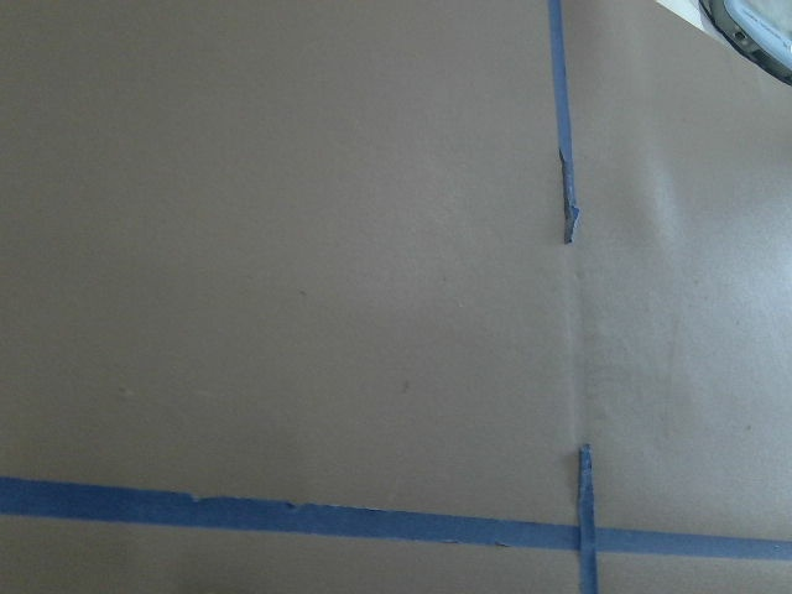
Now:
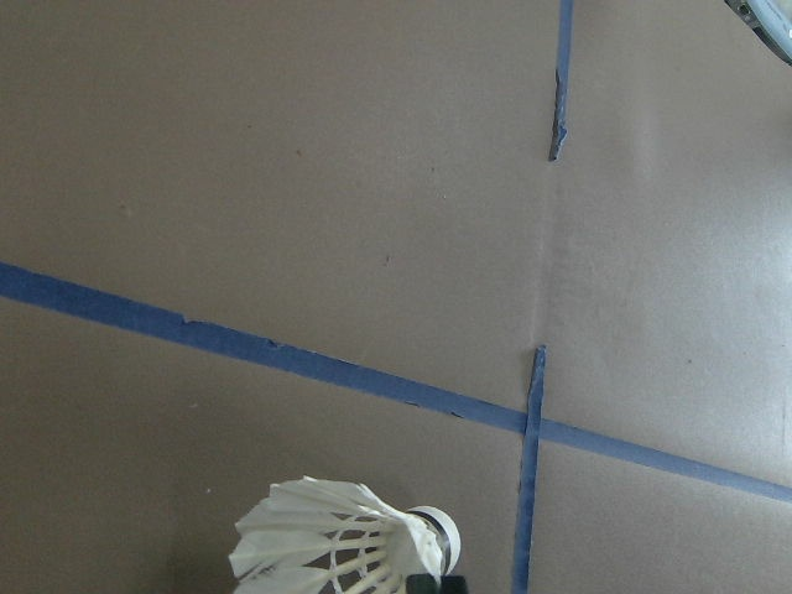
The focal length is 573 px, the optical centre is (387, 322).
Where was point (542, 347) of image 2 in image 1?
[586, 446]
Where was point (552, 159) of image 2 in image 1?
[568, 241]
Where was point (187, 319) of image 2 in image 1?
[196, 498]
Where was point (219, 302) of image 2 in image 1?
[229, 471]
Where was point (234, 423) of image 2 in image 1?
out of view
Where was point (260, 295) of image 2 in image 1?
[272, 454]
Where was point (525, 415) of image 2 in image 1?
[577, 528]
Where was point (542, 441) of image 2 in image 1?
[600, 554]
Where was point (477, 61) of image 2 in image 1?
[474, 154]
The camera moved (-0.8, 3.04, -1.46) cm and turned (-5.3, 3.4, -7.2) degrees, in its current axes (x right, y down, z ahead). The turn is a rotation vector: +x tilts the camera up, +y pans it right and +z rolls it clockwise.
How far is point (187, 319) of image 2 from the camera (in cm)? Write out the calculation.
Same point in image 1: (196, 498)
Lens distortion: small
Without the rotation = (196, 498) rotated by (5.3, -3.4, 7.2) degrees = (145, 418)
Shift in y = 418 - 319 = 99 px
Pixels from centre = 418 - 322 = 96 px
Depth = (focal length * move down - pixels from centre * move ahead) / shift = (573 * 3.04 - 96 * (-1.46)) / 99 = (1741.92 - (-140.16)) / 99 = 1882.08 / 99 = 19.0 cm
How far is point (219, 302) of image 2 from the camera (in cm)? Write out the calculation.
Same point in image 1: (229, 471)
Lens distortion: small
Without the rotation = (229, 471) rotated by (5.3, -3.4, 7.2) degrees = (181, 395)
Shift in y = 395 - 302 = 93 px
Pixels from centre = 395 - 322 = 73 px
Depth = (focal length * move down - pixels from centre * move ahead) / shift = (573 * 3.04 - 73 * (-1.46)) / 93 = (1741.92 - (-106.58)) / 93 = 1848.5 / 93 = 19.9 cm
